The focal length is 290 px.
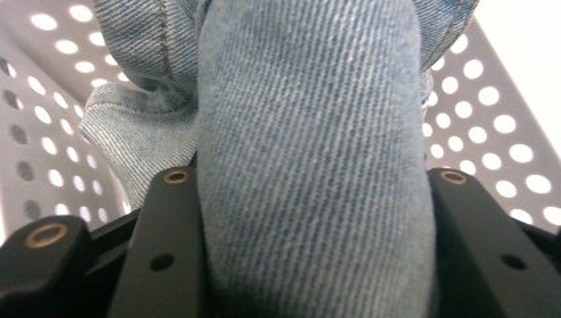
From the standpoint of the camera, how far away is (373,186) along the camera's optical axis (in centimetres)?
6.1

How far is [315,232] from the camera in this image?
0.06 metres

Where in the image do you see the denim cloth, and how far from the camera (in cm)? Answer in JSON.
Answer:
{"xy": [311, 172], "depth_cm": 5.9}

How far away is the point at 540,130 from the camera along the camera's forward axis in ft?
0.40

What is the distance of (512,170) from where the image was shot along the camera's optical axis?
0.453 feet

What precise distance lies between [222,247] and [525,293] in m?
0.06

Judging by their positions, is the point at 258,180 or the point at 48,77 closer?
the point at 258,180

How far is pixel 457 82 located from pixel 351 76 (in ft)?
0.39

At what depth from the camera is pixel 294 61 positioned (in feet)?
0.20

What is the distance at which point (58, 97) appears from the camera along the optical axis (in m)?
0.14

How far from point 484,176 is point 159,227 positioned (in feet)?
0.54

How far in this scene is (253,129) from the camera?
0.204 ft

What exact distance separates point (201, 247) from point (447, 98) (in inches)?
6.12

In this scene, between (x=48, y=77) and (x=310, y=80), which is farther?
(x=48, y=77)

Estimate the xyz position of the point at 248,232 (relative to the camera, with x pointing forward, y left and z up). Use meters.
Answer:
(0.060, 0.007, -0.015)

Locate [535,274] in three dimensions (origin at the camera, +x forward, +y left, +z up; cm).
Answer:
(5.2, -4.7, -2.1)

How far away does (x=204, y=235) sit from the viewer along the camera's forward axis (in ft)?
0.22
